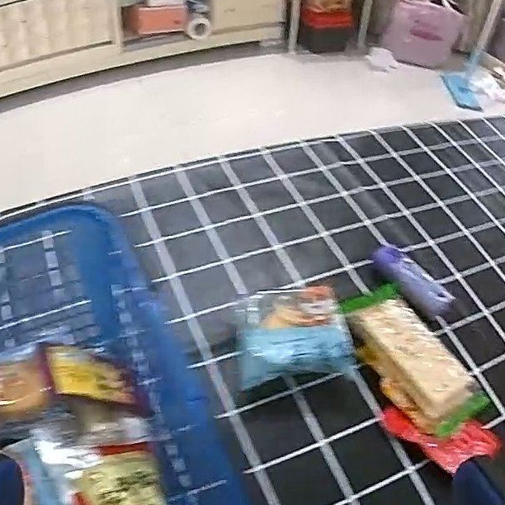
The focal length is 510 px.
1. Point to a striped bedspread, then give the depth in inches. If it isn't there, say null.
null
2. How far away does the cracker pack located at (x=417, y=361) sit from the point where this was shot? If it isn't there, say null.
14.7 inches
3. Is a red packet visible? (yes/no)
yes
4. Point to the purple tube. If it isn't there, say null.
(x=412, y=283)
